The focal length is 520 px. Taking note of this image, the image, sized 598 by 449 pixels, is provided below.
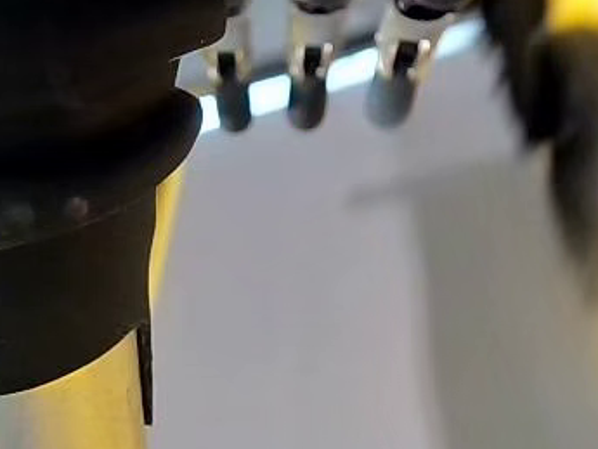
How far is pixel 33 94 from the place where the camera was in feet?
0.164

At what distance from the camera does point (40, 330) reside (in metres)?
0.071

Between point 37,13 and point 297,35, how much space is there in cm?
12.1

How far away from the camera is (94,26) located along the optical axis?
51mm

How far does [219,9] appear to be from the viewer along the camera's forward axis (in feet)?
0.230

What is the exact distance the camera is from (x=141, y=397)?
0.314 feet

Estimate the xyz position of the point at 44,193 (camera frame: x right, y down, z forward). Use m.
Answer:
(-0.029, -0.003, 0.056)

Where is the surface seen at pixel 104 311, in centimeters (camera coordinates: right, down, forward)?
(-2.9, 1.3, 7.6)

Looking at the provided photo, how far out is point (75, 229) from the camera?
60mm

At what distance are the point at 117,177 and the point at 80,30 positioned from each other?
1.8 centimetres

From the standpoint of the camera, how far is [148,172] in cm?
6.5

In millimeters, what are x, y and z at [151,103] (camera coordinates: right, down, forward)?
(-20, -16, 67)

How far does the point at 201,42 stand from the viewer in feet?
0.223

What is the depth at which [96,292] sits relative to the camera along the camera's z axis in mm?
73

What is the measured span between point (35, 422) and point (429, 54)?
0.143 m
